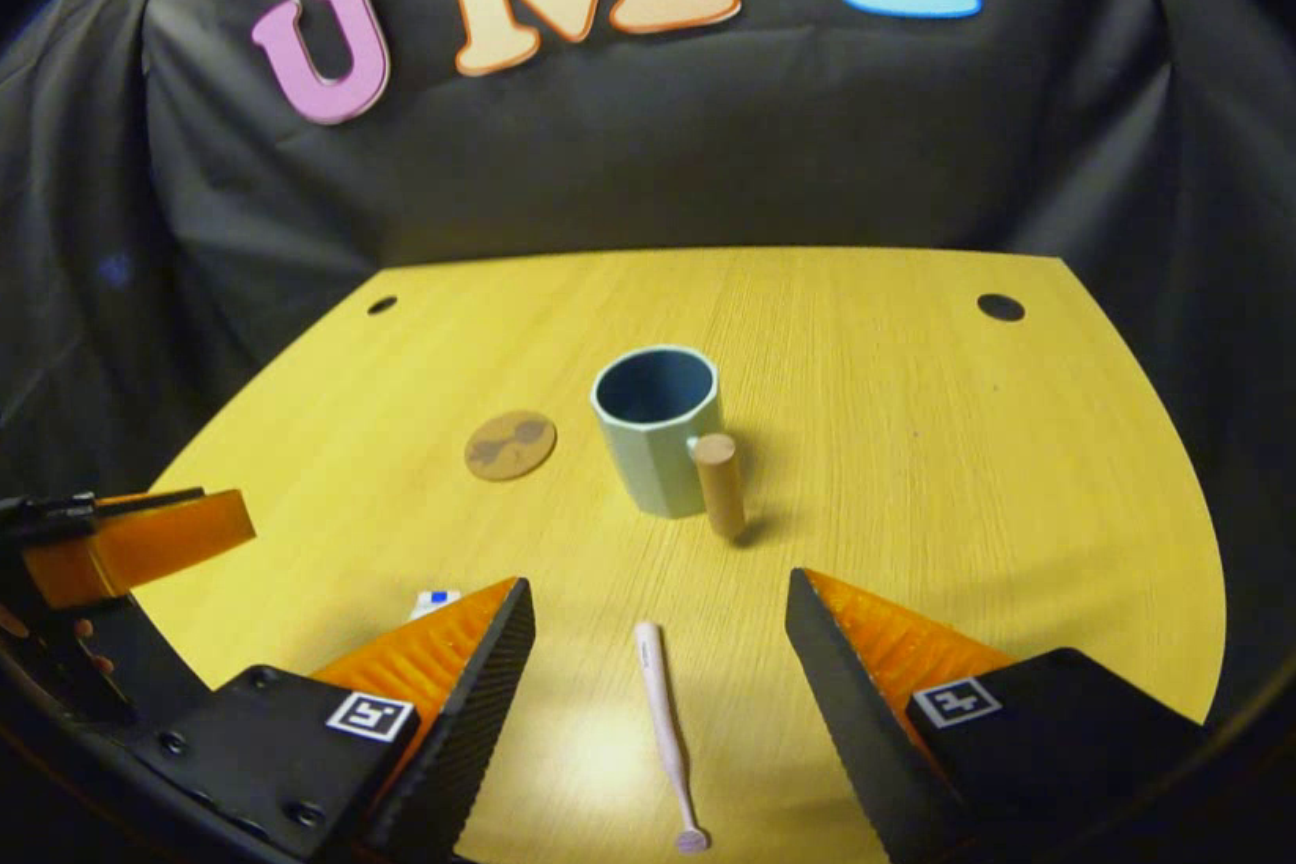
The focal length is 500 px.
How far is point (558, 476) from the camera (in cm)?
36.5
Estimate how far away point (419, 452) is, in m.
0.41
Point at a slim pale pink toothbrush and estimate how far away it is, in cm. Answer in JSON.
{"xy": [668, 734], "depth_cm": 18.9}
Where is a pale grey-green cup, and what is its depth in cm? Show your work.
Position in the image: (655, 427)
Opposite edges: (603, 434), (716, 429)
Apparent span = √((716 − 603)² + (434 − 429)²) = 113 px
True span ≈ 6.1 cm
Depth = focal length × true span / apparent span = 500 × 6.1 / 113 = 27.0 cm
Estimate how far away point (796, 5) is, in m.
0.40
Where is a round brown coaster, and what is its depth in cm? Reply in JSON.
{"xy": [510, 444], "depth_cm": 39.6}
